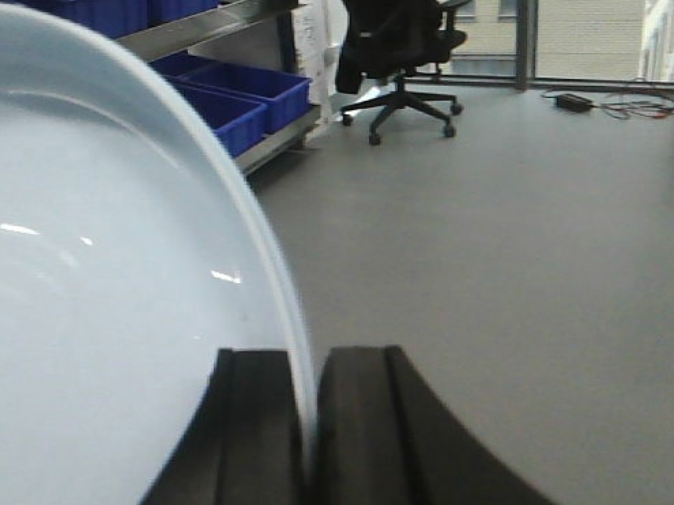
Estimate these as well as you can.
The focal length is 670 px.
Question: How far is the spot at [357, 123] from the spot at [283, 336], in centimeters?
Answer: 350.1 centimeters.

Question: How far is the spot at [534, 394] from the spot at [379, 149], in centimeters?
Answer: 178.4 centimeters.

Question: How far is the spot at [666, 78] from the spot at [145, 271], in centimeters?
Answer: 380.2 centimeters.

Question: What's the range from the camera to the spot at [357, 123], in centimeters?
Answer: 354.4 centimeters.

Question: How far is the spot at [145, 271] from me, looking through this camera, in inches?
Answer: 6.7 inches.

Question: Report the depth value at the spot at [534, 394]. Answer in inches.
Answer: 62.1 inches.

